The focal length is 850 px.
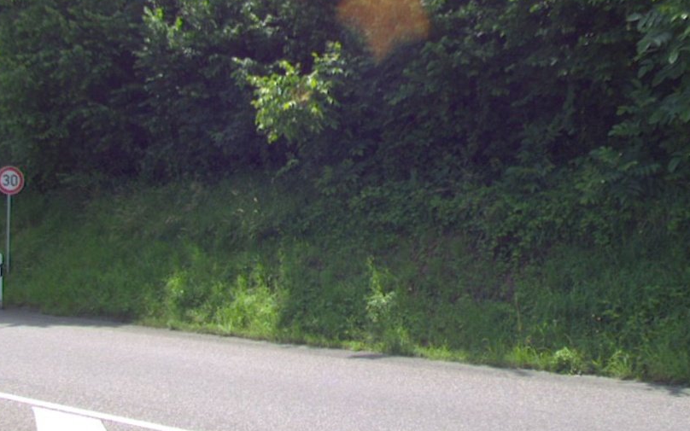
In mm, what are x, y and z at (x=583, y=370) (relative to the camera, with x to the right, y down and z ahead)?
(2608, 1662, 9470)

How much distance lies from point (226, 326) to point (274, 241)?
200 centimetres

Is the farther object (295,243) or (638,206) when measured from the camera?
(295,243)

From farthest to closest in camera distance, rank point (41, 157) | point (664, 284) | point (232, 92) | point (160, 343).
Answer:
point (41, 157) > point (232, 92) > point (160, 343) > point (664, 284)

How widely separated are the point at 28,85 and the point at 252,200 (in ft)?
20.9

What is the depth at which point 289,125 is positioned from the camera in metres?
14.0

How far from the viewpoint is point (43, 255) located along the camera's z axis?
1850cm

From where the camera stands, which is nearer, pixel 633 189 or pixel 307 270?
pixel 633 189

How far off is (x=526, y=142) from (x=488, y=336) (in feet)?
11.2

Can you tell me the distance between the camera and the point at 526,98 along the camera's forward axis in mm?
13769

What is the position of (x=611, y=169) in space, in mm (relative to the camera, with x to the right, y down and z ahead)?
(3727, -626, 12140)

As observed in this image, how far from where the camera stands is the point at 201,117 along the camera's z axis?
17.3 metres

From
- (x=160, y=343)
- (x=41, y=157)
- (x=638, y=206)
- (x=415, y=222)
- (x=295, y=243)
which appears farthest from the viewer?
(x=41, y=157)

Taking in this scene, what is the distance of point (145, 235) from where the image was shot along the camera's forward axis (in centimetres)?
1708

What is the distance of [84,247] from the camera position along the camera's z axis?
18268 millimetres

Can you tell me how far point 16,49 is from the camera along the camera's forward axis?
68.6 feet

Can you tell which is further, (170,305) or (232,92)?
(232,92)

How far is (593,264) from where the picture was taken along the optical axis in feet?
36.6

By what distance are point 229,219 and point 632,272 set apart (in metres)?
7.44

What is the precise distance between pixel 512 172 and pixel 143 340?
20.4 ft

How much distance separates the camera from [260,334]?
1256 centimetres

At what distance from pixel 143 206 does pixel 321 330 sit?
279 inches

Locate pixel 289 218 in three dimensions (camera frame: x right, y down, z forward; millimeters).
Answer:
(-974, 58, 14771)
